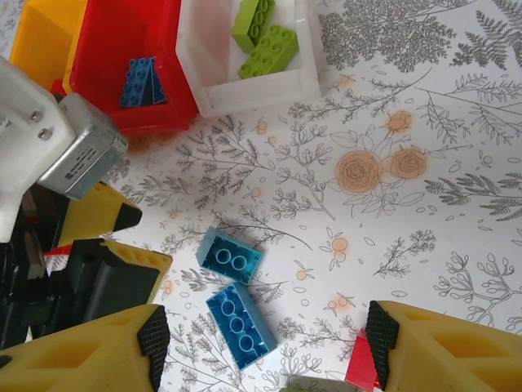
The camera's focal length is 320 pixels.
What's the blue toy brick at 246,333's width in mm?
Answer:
35 mm.
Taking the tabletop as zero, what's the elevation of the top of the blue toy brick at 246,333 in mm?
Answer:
24 mm.
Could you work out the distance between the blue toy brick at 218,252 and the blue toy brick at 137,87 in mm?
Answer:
228 mm.
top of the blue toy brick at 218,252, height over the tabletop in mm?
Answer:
39 mm.
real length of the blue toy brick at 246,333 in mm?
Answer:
62 mm.
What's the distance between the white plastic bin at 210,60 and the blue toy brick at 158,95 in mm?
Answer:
76 mm.
